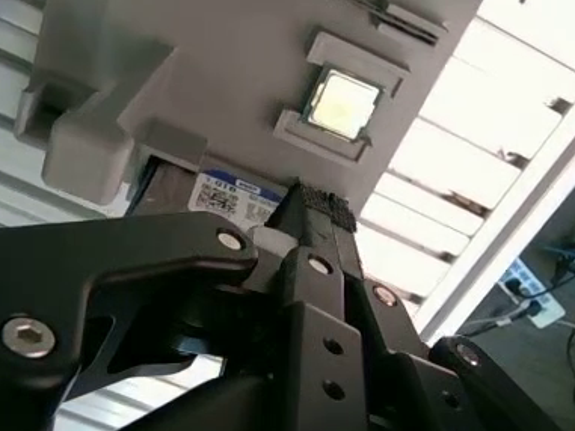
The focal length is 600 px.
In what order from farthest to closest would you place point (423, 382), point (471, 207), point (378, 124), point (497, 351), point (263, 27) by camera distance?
point (497, 351)
point (471, 207)
point (378, 124)
point (263, 27)
point (423, 382)

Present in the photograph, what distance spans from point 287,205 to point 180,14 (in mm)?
208

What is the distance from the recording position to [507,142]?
1.229ft

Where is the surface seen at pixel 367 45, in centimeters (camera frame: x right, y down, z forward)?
(4.4, -9.4, 33.9)

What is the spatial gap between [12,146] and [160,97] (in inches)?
4.26

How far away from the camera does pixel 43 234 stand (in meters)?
0.091

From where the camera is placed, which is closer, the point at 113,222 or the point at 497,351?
the point at 113,222

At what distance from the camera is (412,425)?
0.092 metres

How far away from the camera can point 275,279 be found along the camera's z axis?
12.2 cm

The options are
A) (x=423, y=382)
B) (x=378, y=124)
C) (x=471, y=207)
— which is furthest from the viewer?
(x=471, y=207)

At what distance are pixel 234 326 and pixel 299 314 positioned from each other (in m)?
0.018

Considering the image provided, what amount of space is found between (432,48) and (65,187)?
198 millimetres

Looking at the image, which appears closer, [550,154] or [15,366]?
[15,366]

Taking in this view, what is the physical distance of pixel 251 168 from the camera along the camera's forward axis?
37.5cm

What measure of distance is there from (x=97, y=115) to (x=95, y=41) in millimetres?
126

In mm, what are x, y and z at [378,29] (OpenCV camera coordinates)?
(46, -96, 315)

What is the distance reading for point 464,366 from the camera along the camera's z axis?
0.117 m

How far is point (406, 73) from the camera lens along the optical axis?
1.105ft

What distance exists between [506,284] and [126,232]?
141.1 cm

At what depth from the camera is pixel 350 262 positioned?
141 mm

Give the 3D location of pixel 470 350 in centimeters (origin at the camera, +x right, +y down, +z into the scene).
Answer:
(3.8, 2.8, 12.5)

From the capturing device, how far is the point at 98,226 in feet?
0.329

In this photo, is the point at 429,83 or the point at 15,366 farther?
the point at 429,83
